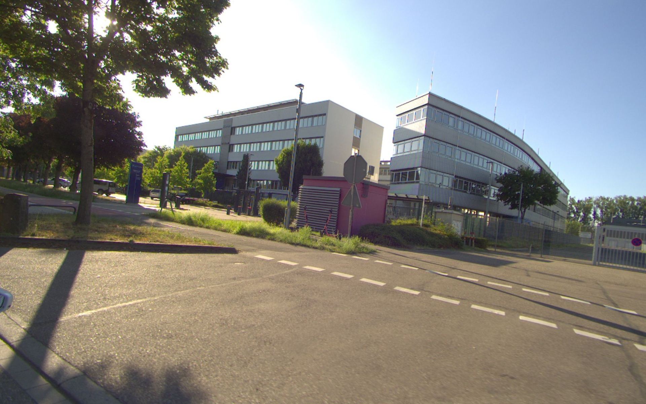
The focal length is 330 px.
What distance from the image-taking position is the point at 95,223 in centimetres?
1021

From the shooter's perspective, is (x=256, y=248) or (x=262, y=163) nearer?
(x=256, y=248)

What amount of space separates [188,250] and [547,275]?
10.3 metres

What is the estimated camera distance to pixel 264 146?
65.7m

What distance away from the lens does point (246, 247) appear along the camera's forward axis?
917 centimetres

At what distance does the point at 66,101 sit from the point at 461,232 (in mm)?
31864

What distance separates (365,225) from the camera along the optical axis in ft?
58.1

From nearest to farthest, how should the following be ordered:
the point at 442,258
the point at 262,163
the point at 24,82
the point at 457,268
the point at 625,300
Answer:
the point at 625,300, the point at 457,268, the point at 442,258, the point at 24,82, the point at 262,163

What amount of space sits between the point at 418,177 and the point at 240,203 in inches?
986

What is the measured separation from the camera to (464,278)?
7.92 meters

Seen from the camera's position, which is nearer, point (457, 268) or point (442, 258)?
point (457, 268)

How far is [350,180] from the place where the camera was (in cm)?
1122

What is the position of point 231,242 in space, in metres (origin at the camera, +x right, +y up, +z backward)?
(-2.75, -0.90, -9.80)

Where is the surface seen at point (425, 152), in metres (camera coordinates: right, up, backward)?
(14.15, 7.87, -46.53)

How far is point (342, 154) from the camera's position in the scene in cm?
5805

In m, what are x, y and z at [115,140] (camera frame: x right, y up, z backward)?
(-18.19, 5.90, -28.91)

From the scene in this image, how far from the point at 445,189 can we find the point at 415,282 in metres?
37.0

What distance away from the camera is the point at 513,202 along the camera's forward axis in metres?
43.0

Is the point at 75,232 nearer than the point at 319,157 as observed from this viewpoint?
Yes

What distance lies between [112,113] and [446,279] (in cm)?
3071

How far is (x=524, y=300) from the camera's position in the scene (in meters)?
6.46

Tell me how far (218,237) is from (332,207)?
7.68 metres

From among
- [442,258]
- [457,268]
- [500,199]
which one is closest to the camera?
[457,268]
